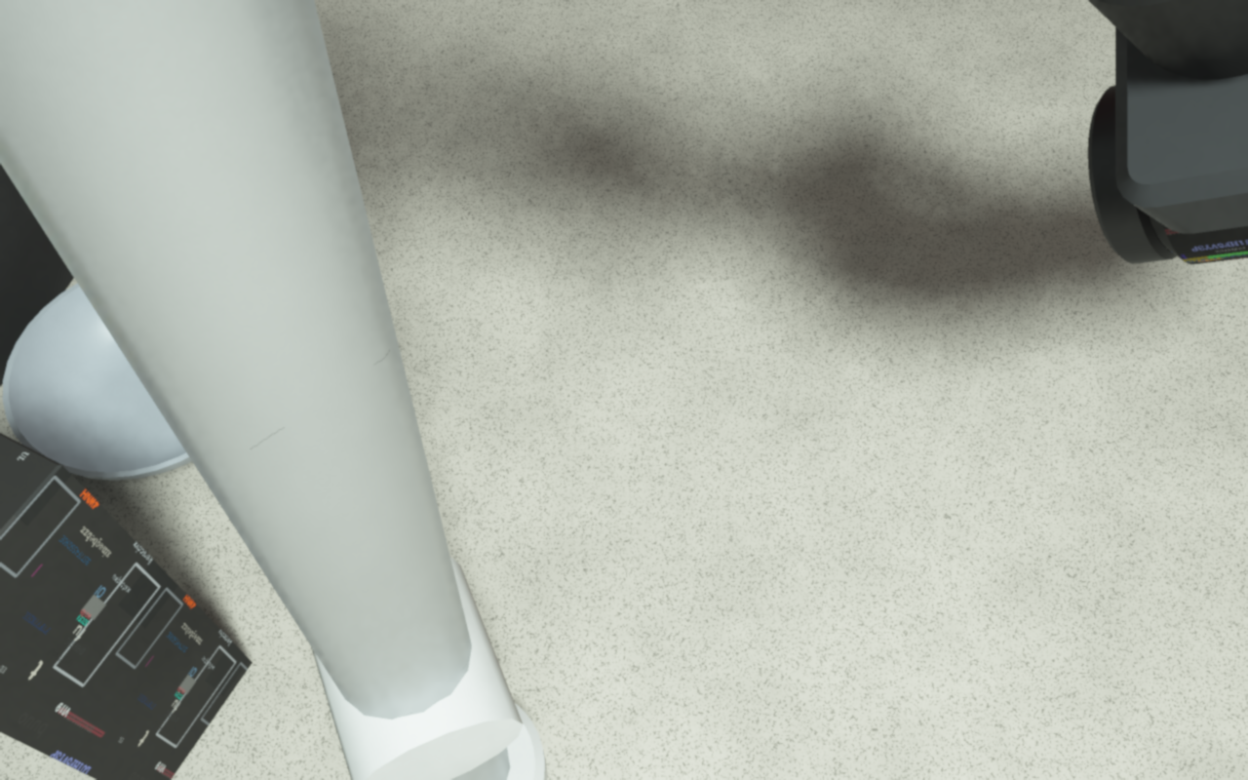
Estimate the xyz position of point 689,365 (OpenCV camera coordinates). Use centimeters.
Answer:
(3.8, -1.4, 61.0)

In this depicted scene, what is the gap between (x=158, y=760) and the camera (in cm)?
47.0

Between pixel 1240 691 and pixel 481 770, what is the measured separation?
373mm

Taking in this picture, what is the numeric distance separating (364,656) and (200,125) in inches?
6.84

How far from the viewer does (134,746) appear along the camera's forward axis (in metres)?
0.446

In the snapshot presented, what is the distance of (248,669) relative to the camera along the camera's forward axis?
0.516 metres

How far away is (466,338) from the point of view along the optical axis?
2.028 ft

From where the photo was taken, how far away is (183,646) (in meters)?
0.451

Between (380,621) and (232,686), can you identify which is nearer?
(380,621)

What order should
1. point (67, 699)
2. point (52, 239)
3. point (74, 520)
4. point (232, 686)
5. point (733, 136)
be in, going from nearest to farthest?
point (52, 239) < point (74, 520) < point (67, 699) < point (232, 686) < point (733, 136)

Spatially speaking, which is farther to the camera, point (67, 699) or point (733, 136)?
point (733, 136)

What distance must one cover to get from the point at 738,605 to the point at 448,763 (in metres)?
0.231

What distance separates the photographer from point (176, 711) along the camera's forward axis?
0.467 metres

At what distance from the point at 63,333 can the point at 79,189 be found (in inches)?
20.97

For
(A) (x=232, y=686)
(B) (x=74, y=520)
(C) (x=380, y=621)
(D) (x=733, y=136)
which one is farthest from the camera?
(D) (x=733, y=136)

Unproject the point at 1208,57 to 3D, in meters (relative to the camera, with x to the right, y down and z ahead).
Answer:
(0.121, -0.069, 0.218)

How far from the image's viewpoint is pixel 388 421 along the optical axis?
0.621 feet

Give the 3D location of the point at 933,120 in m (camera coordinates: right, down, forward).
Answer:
(0.210, -0.183, 0.715)

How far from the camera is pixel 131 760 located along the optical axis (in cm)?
44.8

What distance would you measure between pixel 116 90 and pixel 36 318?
1.776ft

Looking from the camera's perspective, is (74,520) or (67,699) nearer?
(74,520)

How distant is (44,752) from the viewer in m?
0.389

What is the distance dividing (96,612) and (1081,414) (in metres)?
0.502
